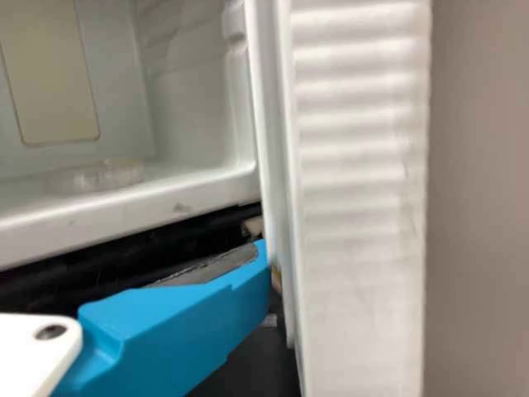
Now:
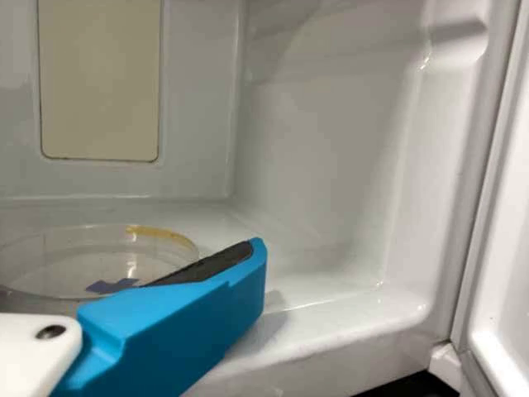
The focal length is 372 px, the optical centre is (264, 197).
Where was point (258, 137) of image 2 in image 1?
[164, 110]
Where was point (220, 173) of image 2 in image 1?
[144, 140]
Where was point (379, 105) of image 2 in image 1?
[217, 76]
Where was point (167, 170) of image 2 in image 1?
[107, 142]
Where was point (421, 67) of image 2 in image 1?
[229, 55]
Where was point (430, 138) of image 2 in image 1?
[237, 86]
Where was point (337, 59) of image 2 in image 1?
[195, 56]
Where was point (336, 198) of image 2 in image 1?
[210, 129]
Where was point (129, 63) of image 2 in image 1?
[70, 74]
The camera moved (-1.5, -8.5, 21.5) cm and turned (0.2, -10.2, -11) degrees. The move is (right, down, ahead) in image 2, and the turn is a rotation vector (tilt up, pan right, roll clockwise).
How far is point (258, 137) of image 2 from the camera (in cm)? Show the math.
Same point in image 1: (164, 110)
Lens distortion: small
Without the rotation = (164, 110) rotated by (-0.2, 10.2, 11) degrees = (250, 103)
Disparity in y = 103 - 137 = -34 px
Pixels from centre = 103 - 197 = -94 px
Depth = (focal length * move down - pixels from centre * move ahead) / disparity = (372 * (-8.5) - (-94) * 21.5) / (-34) = (-3162 - (-2021)) / (-34) = -1141 / (-34) = 33.6 cm
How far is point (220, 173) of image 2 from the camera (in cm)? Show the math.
Same point in image 1: (144, 140)
Lens distortion: small
Without the rotation = (144, 140) rotated by (-0.2, 10.2, 11) degrees = (226, 129)
Disparity in y = 129 - 173 = -44 px
Pixels from centre = 129 - 197 = -68 px
Depth = (focal length * move down - pixels from centre * move ahead) / disparity = (372 * (-8.5) - (-68) * 21.5) / (-44) = (-3162 - (-1462)) / (-44) = -1700 / (-44) = 38.6 cm
